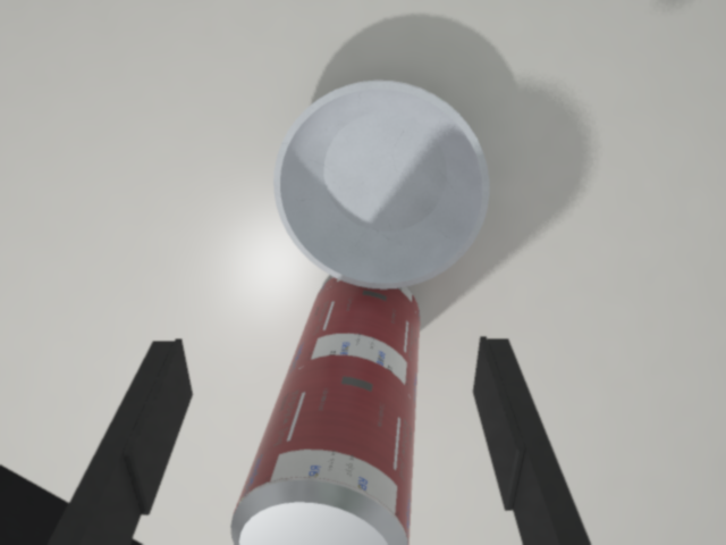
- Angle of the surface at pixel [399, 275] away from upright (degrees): 8
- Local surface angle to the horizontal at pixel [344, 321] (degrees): 90
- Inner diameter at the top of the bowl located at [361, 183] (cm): 7.9
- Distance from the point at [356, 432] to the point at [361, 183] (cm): 11.4
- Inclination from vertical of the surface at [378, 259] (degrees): 31
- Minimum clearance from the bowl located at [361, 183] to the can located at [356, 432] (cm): 0.4
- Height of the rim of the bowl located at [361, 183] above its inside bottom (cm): 2.5
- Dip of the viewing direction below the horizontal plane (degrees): 61
